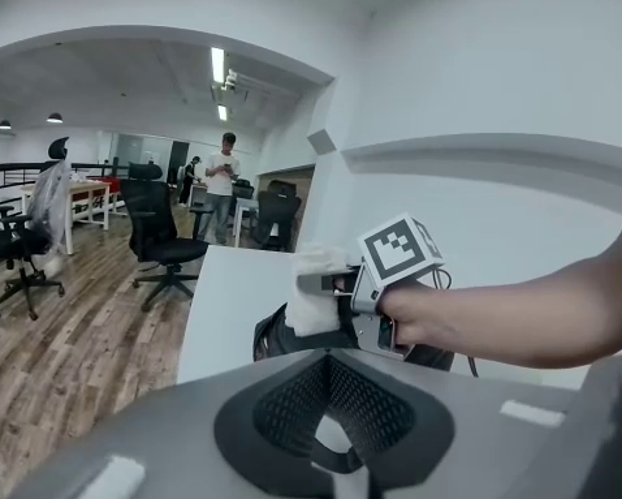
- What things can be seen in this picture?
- Office chairs, tables, people, ceiling lights, a gripper, a white cloth-like item
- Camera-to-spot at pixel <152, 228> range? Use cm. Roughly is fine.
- Roughly 147 cm
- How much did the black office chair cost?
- The photo doesn't show what the chair cost, so I can't tell.
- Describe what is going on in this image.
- In an office with a wood-look floor, someone's arm reaches in to hold a device with a black-and-white marker cube by a fluffy white item, while a person in a white T-shirt stands in the background.
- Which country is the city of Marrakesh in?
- Marrakesh is in Morocco.
